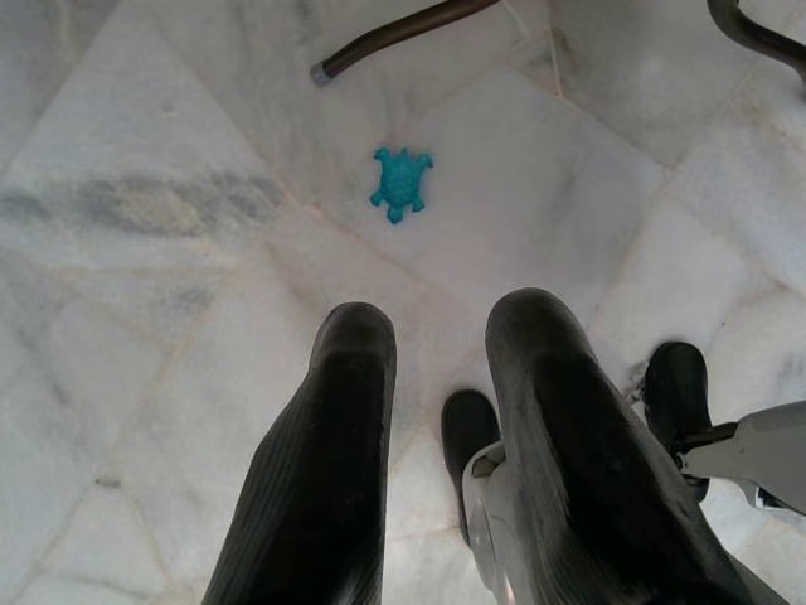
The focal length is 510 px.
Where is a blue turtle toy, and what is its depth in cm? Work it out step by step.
Position in the image: (399, 182)
Edges: (398, 221), (404, 148)
Size in the image = √((404 - 398)² + (221 - 148)²) = 73 px
Actual size ≈ 8.9 cm
Depth = focal length × actual size / size in the image = 510 × 8.9 / 73 = 62.2 cm
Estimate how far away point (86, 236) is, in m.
0.652
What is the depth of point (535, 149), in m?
0.637
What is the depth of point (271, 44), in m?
0.647
